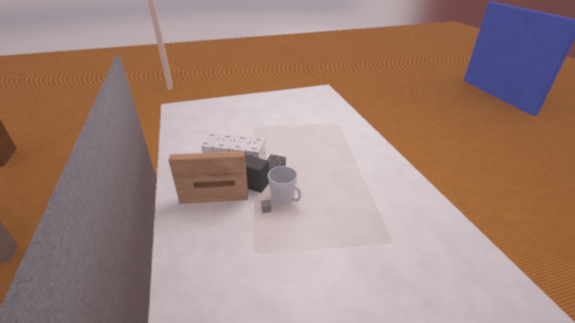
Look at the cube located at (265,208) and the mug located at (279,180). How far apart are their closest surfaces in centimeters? 1.8 cm.
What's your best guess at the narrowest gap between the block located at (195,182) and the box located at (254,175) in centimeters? 1.8 cm.
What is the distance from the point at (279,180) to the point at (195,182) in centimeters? 25.8 cm.
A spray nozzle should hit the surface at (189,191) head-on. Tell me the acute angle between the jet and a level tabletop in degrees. 0°.
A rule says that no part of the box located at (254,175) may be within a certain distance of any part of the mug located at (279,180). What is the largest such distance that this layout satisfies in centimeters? 2.5 cm.
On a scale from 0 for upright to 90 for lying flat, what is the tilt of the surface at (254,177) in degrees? 0°.
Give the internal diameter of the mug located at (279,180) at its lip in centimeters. 8.4 cm.
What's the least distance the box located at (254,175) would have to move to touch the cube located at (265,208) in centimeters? 6.3 cm.
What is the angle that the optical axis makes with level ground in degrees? 35°.
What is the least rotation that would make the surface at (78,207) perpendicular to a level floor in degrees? 0°.
